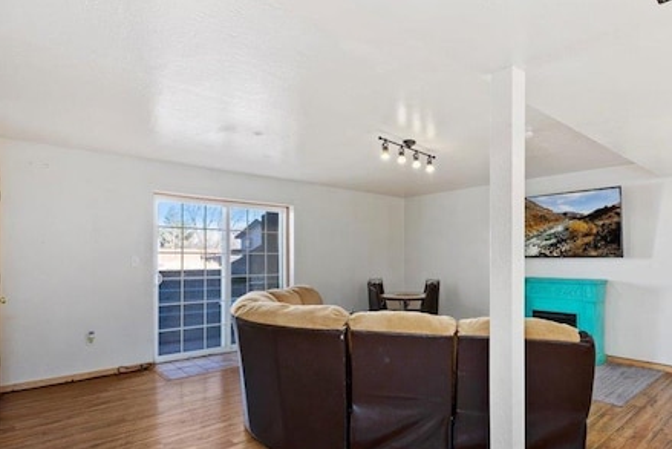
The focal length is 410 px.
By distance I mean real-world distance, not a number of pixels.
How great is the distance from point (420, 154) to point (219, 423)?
331 cm

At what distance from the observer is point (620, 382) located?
13.1 feet

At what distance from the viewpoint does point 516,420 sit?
1.96 m

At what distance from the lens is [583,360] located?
213 cm

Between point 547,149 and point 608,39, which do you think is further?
point 547,149

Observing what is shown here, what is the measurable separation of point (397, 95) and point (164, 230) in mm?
3770

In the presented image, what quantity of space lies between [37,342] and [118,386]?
93cm

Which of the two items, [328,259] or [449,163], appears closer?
[449,163]

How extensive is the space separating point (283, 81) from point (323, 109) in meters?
0.55

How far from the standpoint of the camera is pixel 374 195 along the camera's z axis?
7484 mm

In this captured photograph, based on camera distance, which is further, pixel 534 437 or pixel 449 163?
pixel 449 163

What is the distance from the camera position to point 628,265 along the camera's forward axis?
4.74 meters

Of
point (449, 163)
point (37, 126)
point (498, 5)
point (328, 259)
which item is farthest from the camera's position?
point (328, 259)

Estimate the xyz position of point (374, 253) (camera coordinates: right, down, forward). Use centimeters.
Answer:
(74, 54, 744)

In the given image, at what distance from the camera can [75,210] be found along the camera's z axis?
4924 mm

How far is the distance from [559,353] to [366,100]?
2.14 metres

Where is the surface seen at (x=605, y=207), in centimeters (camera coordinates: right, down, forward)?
(341, -21, 482)

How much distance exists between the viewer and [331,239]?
6882mm

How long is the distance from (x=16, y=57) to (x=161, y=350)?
146 inches

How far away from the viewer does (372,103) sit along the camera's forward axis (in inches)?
124

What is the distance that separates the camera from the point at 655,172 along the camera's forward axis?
14.3 ft

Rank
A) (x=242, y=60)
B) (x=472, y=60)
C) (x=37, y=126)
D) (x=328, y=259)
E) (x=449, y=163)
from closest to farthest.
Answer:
1. (x=472, y=60)
2. (x=242, y=60)
3. (x=37, y=126)
4. (x=449, y=163)
5. (x=328, y=259)

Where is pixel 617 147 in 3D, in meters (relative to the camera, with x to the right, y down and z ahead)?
(2.58, -0.70, 3.51)
